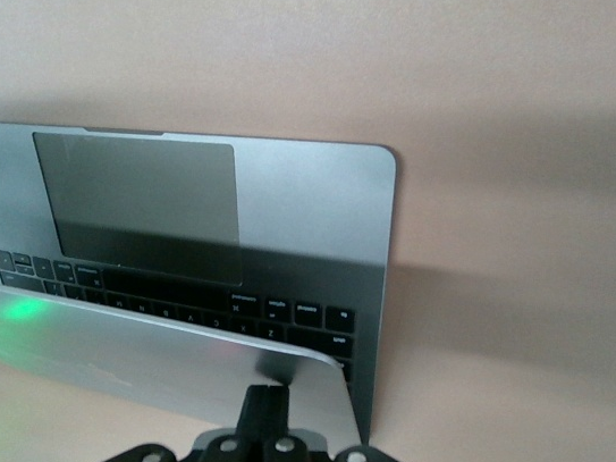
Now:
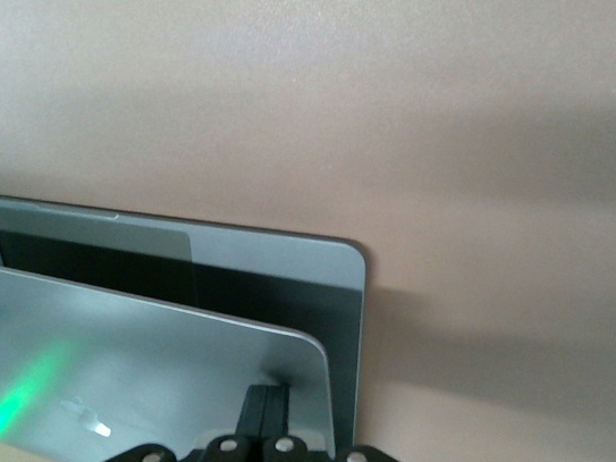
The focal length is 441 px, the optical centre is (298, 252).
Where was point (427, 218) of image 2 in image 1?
[450, 118]
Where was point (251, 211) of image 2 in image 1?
[291, 122]
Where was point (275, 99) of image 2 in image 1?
[316, 14]
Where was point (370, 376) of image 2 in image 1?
[395, 272]
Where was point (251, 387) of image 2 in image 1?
on the gripper
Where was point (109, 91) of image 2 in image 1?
[160, 14]
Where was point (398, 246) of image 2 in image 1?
[424, 146]
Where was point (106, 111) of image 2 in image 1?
[156, 34]
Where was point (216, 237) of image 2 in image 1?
[259, 147]
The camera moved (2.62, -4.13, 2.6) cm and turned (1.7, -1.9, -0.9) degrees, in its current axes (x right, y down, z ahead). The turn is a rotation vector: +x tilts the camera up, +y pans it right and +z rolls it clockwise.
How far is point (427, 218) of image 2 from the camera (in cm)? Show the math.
Match in image 1: (450, 118)
Lens distortion: small
With the camera's turn undone = (450, 118) rotated by (-1.7, 1.9, 0.9) degrees = (467, 133)
Disparity in y = 133 − 218 = -85 px
Pixels from centre = 133 − 252 = -119 px
Depth = (focal length × move down − pixels from centre × move ahead) ÷ disparity = (441 × (-4.13) − (-119) × 2.6) ÷ (-85) = (-1821.33 − (-309.4)) ÷ (-85) = -1511.93 ÷ (-85) = 17.8 cm
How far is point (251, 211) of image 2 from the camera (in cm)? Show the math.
Match in image 1: (291, 122)
Lens distortion: small
With the camera's turn undone = (291, 122) rotated by (-1.7, 1.9, 0.9) degrees = (308, 136)
Disparity in y = 136 − 211 = -75 px
Pixels from centre = 136 − 252 = -116 px
Depth = (focal length × move down − pixels from centre × move ahead) ÷ disparity = (441 × (-4.13) − (-116) × 2.6) ÷ (-75) = (-1821.33 − (-301.6)) ÷ (-75) = -1519.73 ÷ (-75) = 20.3 cm
